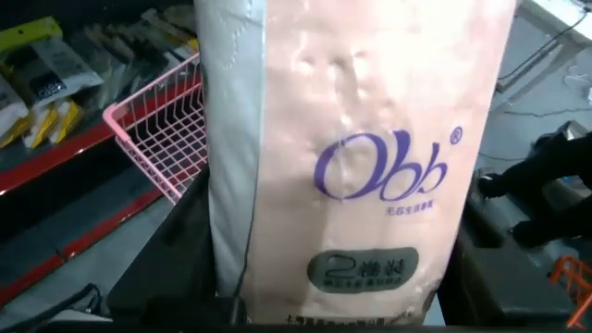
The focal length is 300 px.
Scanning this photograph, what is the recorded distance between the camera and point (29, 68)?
0.678m

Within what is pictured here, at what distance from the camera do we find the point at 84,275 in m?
1.025

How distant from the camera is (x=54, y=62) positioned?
693 mm

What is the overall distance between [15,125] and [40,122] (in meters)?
0.045

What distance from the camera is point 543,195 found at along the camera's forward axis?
1396mm

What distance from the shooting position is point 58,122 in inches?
27.80

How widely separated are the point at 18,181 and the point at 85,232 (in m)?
0.394

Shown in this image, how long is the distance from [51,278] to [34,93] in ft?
2.176

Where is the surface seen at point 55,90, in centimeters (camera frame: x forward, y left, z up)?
(68.2, 53.7, 17.3)

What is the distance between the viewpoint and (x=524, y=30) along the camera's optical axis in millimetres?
2279

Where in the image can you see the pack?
(361,157)

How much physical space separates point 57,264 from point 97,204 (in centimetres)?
21.5

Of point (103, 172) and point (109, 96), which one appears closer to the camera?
point (109, 96)

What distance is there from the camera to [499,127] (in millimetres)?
1802

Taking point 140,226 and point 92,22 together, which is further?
point 140,226

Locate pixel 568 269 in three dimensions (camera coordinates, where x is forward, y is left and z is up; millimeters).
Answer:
(1358, -1229, -461)

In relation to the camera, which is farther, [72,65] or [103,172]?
[103,172]

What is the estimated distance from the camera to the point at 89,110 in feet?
2.428
